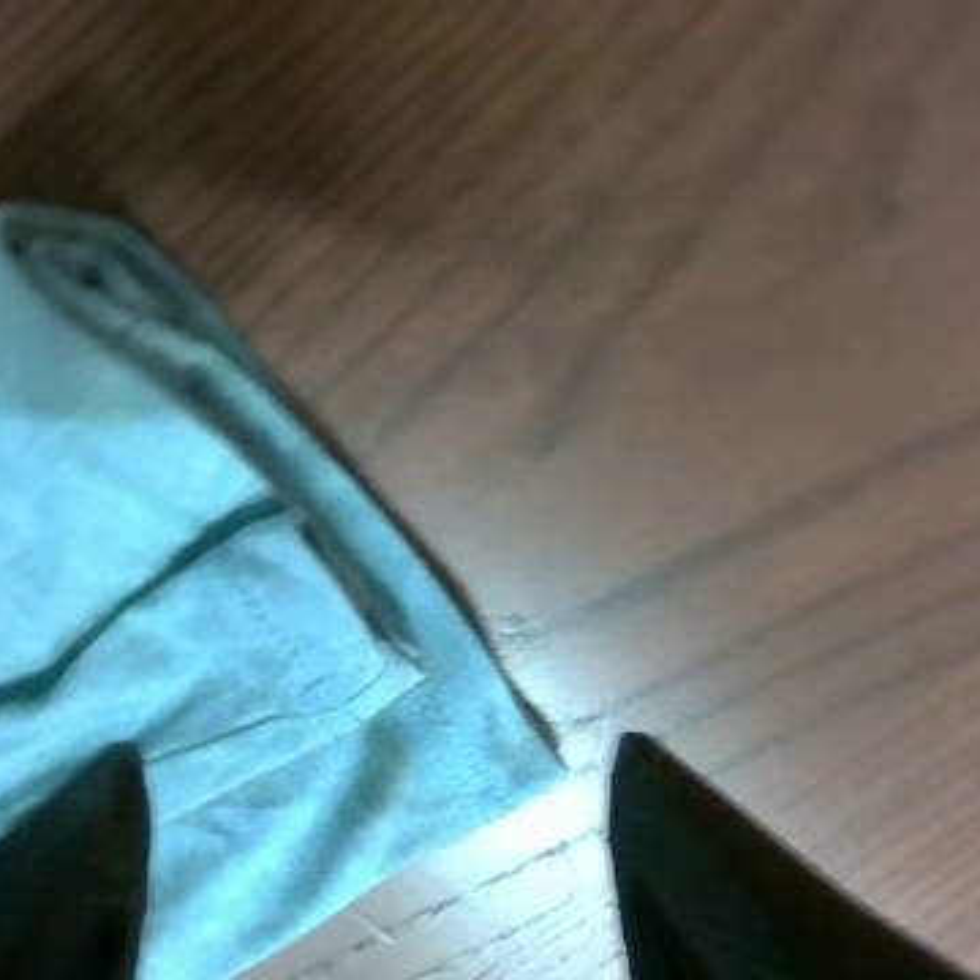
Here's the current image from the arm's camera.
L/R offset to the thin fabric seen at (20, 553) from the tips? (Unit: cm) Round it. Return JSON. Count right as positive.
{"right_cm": -7}

